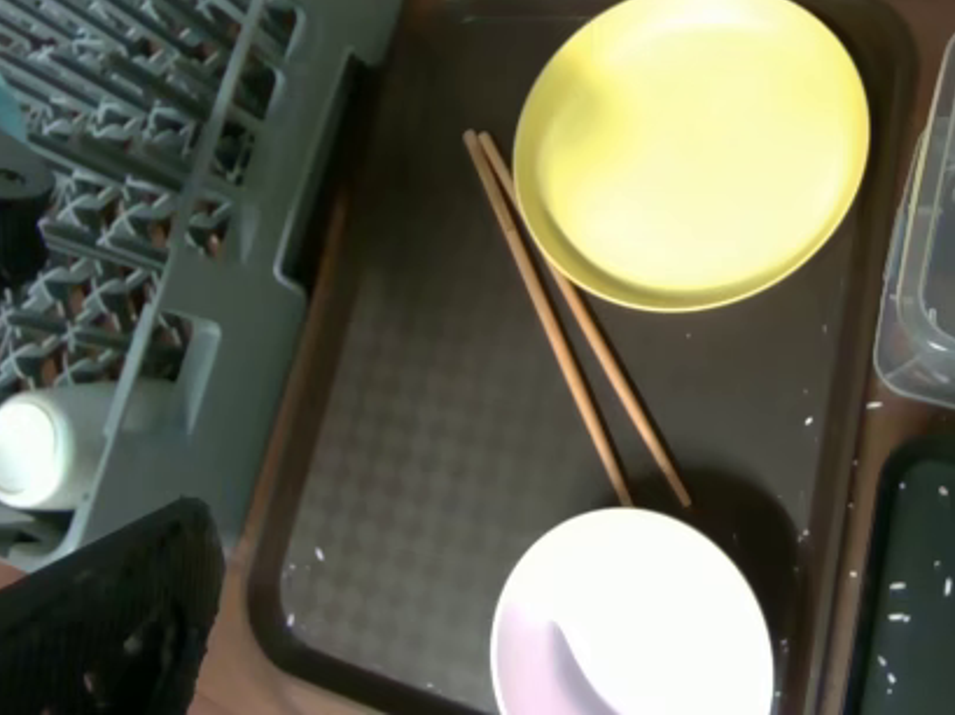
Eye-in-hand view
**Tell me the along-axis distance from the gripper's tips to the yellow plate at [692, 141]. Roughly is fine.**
336mm

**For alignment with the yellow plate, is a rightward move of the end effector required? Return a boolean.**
true

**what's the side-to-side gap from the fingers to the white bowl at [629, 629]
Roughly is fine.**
20mm right

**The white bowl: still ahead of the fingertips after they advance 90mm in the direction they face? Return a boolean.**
true

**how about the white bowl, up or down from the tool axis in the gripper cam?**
down

